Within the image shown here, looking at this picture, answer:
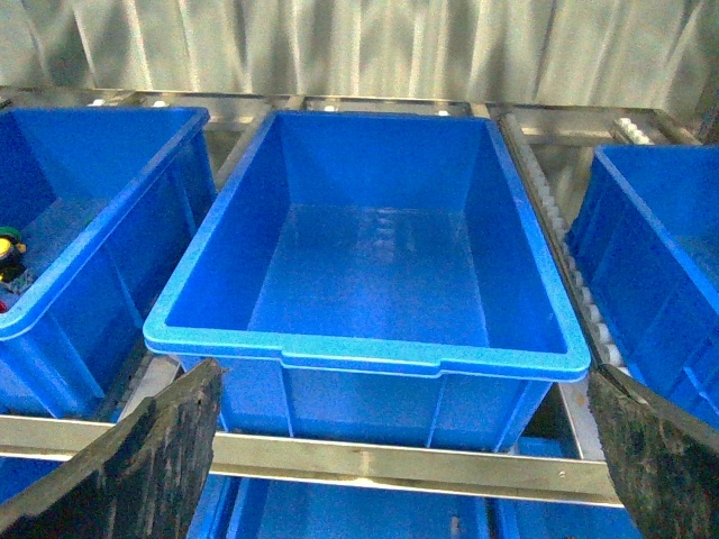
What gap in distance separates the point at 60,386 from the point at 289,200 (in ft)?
1.641

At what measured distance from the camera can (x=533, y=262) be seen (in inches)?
17.48

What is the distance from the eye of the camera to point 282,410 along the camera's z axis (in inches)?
16.51

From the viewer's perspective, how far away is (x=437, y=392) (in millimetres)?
381

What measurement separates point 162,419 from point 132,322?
506 millimetres

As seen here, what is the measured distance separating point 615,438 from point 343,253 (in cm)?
63.5

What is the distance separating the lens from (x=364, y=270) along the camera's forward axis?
0.686 meters

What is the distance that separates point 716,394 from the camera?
40.8 cm

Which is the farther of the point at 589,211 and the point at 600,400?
the point at 589,211

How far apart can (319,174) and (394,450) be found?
51.8 cm

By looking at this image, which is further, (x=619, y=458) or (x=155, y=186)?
(x=155, y=186)

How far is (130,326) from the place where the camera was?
1.724 feet

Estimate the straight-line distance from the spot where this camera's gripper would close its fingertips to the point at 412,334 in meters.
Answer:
0.487

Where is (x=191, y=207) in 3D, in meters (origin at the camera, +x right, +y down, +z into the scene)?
(-0.252, -0.103, 0.674)

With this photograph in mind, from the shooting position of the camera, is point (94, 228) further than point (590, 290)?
No

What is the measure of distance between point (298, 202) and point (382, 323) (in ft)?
1.141

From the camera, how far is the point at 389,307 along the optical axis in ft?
2.037

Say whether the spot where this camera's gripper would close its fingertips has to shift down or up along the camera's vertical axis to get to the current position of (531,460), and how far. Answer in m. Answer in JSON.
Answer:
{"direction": "down", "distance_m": 0.149}

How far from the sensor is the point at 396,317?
60.5 centimetres

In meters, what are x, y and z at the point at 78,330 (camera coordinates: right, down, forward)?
(-0.278, 0.055, 0.441)

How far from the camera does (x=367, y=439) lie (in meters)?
0.443

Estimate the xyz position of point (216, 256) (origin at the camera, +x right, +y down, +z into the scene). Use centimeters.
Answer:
(-15.1, -2.0, 47.5)

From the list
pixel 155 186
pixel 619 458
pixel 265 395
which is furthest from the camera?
pixel 155 186

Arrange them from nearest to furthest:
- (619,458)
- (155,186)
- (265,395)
(619,458)
(265,395)
(155,186)

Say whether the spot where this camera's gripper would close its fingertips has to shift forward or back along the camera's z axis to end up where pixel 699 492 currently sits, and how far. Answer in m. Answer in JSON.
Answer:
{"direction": "back", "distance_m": 0.031}

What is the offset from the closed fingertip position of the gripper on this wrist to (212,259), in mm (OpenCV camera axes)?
(-160, -37, 363)
